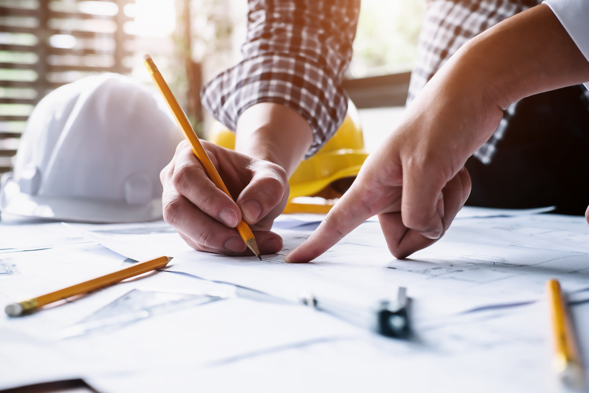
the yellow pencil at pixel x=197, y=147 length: 7 in
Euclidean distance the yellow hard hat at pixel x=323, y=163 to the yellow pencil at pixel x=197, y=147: 15 in
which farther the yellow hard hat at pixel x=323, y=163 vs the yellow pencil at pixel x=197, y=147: The yellow hard hat
